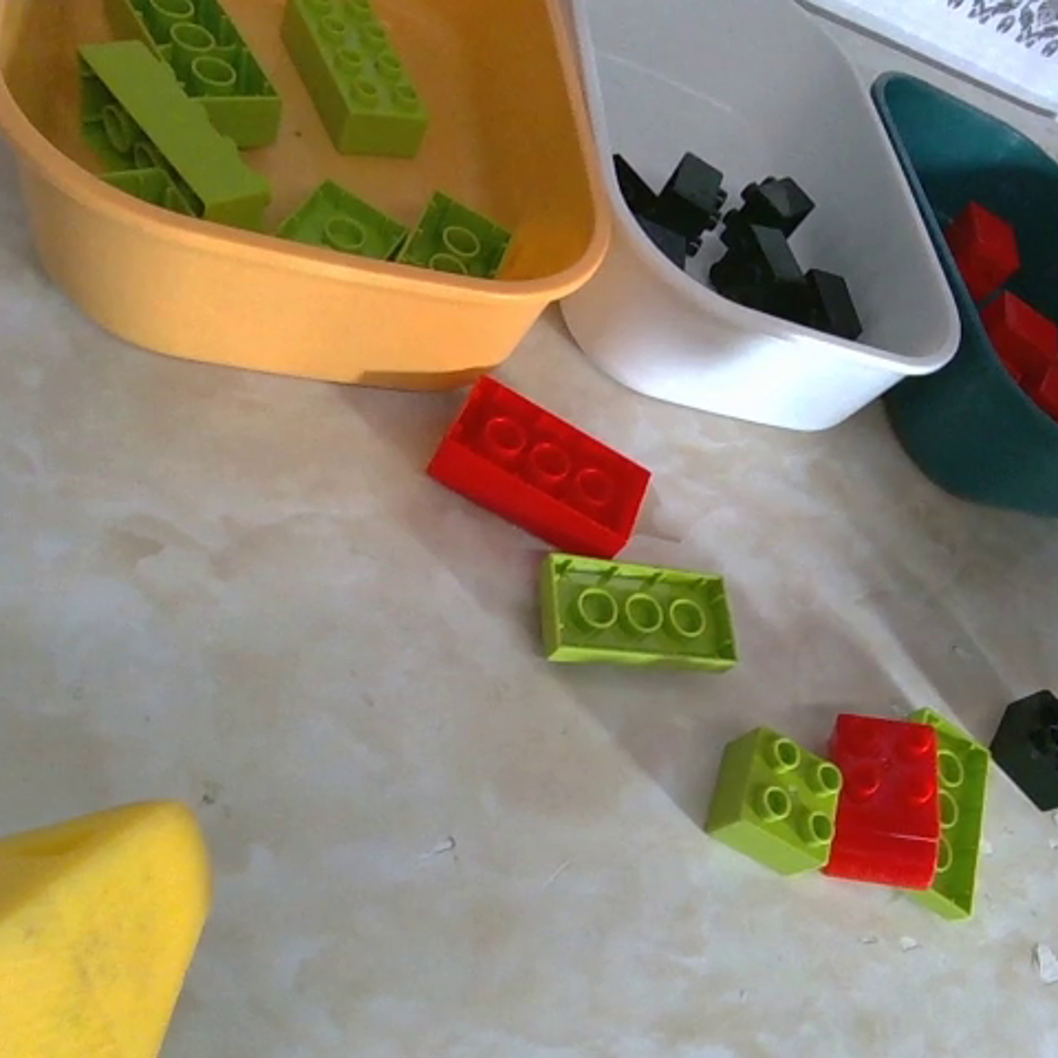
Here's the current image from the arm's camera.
Which has more distance from the camera: the orange bin or the lego? Farther: the lego
Give your best guess for how wide the lego is. I'd put it at 37 millimeters.
The tabletop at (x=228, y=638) — depth? It's 220 millimeters away.
how long the lego in real life I'd put the lego at 64 millimeters.
